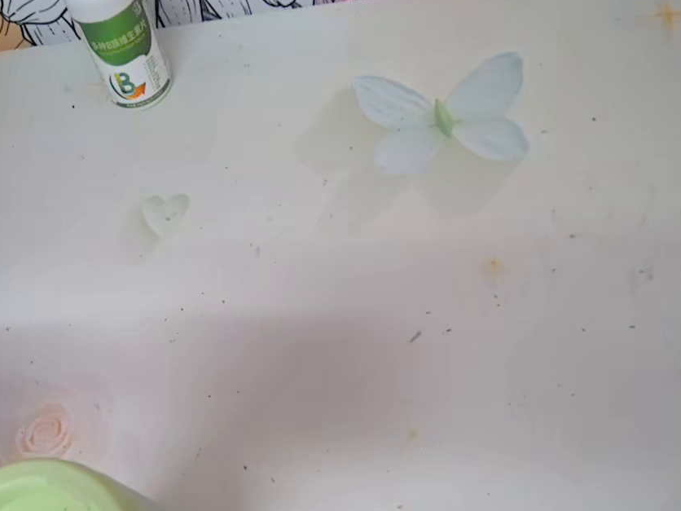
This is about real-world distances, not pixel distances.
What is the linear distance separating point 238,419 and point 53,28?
37.3 cm

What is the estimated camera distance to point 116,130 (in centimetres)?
40.6

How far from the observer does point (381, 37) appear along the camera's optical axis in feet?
1.406

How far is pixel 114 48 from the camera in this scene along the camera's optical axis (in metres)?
0.370

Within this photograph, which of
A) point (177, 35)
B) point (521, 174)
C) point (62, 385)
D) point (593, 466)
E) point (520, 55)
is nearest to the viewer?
point (593, 466)

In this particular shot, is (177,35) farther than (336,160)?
Yes

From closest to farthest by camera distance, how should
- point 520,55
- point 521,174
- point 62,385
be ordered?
1. point 62,385
2. point 521,174
3. point 520,55

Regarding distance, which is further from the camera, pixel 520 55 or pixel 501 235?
pixel 520 55

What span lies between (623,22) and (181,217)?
30.1 centimetres

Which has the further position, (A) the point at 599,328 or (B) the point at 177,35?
(B) the point at 177,35

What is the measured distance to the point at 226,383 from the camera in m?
0.300

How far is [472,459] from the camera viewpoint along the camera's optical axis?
0.277 m

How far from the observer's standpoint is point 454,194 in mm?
358

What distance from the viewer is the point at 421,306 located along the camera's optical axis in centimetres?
32.1

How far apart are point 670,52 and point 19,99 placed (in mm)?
452

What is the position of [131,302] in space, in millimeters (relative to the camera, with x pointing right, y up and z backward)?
(-133, -27, -330)

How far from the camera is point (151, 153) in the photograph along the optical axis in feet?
1.283

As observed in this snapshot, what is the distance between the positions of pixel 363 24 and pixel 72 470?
0.370 metres

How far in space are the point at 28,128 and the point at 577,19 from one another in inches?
15.47

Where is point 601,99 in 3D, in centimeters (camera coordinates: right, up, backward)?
(14.9, 8.2, -38.7)

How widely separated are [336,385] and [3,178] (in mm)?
295

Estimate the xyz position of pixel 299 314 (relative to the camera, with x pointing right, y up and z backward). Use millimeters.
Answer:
(-25, -33, -321)

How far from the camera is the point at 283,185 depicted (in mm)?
370
